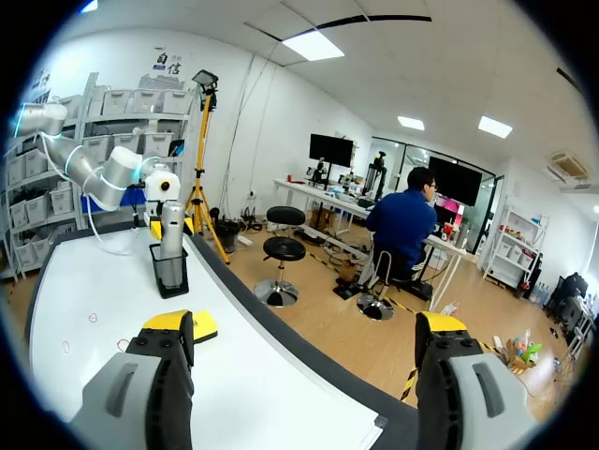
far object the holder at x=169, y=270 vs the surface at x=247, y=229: The surface at x=247, y=229.
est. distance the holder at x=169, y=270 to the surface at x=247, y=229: 2.5 metres.
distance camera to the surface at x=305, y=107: 3.1 metres.
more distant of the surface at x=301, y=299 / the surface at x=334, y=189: The surface at x=334, y=189.
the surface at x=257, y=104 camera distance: 2.4 metres.
